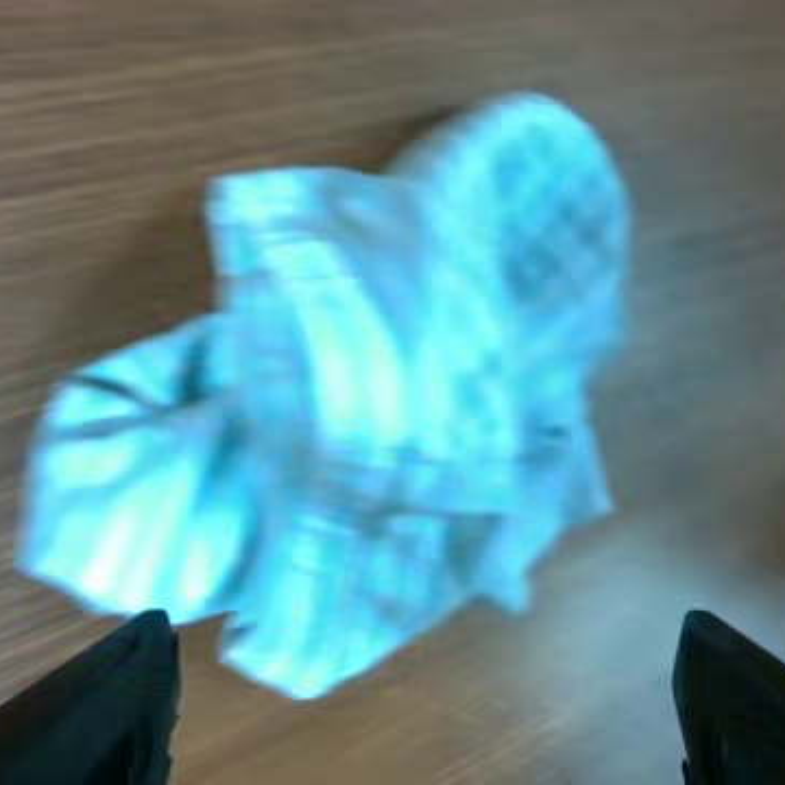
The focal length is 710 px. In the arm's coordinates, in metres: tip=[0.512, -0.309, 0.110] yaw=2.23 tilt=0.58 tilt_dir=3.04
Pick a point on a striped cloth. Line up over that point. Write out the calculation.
Striped cloth: pixel (317, 469)
Where the gripper would land: (293, 522)
Gap right in the picture ~ 0.004 m
Gap up in the picture ~ 0.013 m
Picture right, in the arm's axes = (cos(yaw), sin(yaw)) = (cos(2.23), sin(2.23)) = (-0.612, 0.790)
Picture up, in the arm's axes = (-sin(yaw), cos(yaw)) = (-0.790, -0.612)
Move = gap right * picture right + gap up * picture up = 0.004 * (-0.612, 0.790) + 0.013 * (-0.790, -0.612) = (-0.013, -0.005) m
Target = tip + move = (0.512, -0.309) + (-0.013, -0.005) = (0.499, -0.314) m
Length of the move = sqrt((-0.013)**2 + (-0.005)**2) = 0.014 m
Lined up before the move (within 0.02 m)? 0.014 < 0.02, so yes
